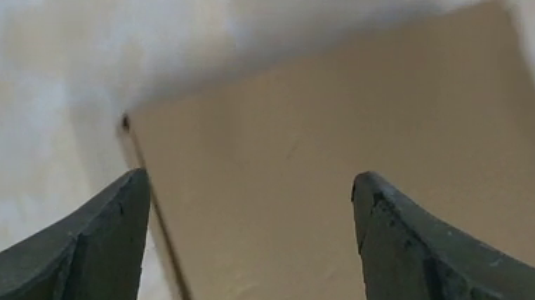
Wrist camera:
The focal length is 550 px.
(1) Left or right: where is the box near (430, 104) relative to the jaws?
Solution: right
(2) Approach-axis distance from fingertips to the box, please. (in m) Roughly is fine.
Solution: 0.14 m
